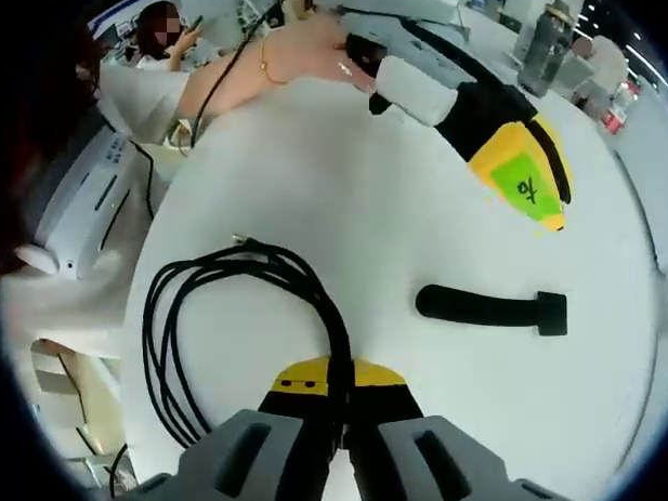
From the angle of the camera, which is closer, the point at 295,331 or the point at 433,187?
the point at 295,331

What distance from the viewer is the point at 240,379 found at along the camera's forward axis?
121 mm

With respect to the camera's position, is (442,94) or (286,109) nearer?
(442,94)

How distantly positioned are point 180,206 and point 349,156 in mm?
160

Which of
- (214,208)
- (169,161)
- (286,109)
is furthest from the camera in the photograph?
(169,161)

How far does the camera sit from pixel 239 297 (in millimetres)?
141

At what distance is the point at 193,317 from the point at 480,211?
22.8cm

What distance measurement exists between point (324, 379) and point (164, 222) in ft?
0.641

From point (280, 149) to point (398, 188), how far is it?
10.8cm

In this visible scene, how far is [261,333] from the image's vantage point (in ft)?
0.430

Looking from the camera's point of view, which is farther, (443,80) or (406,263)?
(406,263)

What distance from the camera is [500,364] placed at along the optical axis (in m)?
0.108

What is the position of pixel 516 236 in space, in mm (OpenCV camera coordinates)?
(145, -11, 139)

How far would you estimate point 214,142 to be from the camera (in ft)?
0.669

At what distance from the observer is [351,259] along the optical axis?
14.4 centimetres

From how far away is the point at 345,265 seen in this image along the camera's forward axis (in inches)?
5.63

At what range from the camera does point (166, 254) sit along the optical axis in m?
0.158

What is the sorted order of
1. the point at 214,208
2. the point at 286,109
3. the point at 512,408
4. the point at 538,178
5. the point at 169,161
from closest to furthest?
1. the point at 538,178
2. the point at 512,408
3. the point at 214,208
4. the point at 286,109
5. the point at 169,161

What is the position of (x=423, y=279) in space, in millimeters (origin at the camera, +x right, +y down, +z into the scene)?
(56, 18, 135)

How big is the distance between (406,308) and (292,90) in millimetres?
270

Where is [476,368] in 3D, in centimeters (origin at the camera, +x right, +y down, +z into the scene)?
(8.9, 7.6, 11.0)

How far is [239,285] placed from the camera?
144 mm

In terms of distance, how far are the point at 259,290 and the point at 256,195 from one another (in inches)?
2.98
